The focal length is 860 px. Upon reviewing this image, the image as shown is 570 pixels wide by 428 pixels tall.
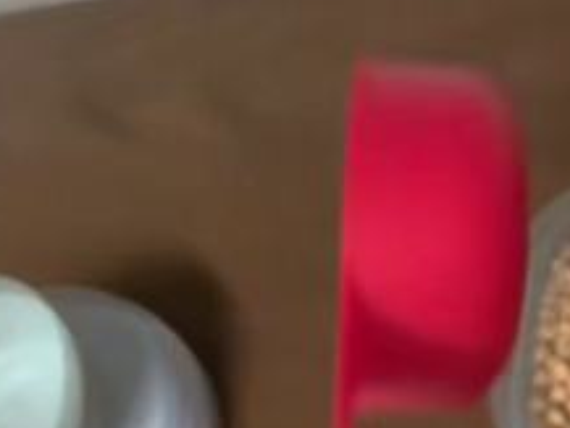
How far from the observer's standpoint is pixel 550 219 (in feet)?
0.95

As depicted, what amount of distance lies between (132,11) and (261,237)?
205 mm

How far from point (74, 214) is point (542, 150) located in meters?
0.26

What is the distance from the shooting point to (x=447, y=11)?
45.3 centimetres

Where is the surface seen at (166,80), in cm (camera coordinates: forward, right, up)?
(51.1, -6.8, 7.6)

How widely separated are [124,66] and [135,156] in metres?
0.07

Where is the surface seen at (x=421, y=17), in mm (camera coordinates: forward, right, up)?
(458, 73, 103)

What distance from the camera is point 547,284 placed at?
28.7cm

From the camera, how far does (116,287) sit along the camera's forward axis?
446 mm

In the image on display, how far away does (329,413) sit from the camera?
0.36 metres

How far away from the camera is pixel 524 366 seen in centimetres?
27.2

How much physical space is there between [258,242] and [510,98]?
5.54 inches

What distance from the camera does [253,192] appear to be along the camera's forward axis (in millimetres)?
442

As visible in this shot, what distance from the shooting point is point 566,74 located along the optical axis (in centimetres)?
40.5

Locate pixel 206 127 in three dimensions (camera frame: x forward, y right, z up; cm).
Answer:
(47.9, -4.2, 4.6)

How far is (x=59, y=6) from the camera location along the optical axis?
23.16 inches

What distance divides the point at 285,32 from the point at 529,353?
0.27 metres
